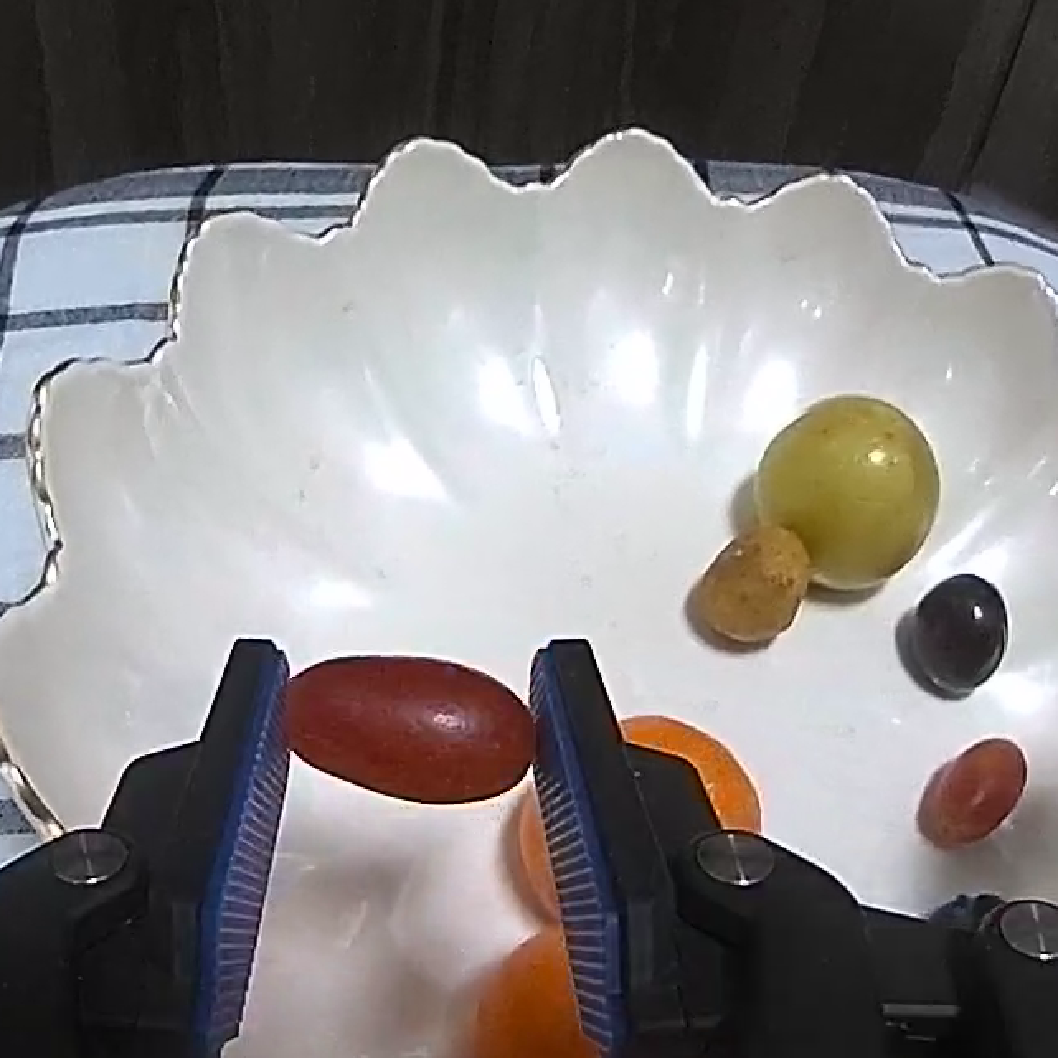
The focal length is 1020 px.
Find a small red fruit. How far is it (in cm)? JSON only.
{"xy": [972, 791], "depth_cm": 18.7}
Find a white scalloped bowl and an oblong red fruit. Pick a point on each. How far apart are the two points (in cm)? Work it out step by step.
White scalloped bowl: pixel (502, 345), depth ≈ 26.5 cm
Oblong red fruit: pixel (410, 728), depth ≈ 11.1 cm
Difference across the image ≈ 5.8 cm
Depth difference = 26.5 - 11.1 = 15.4 cm
Distance = sqrt(difference across the image^2 + depth difference^2) = sqrt(5.8^2 + 15.4^2) = 16.5 cm
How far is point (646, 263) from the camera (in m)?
0.27
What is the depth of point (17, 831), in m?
0.18
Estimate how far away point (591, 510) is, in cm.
25.6
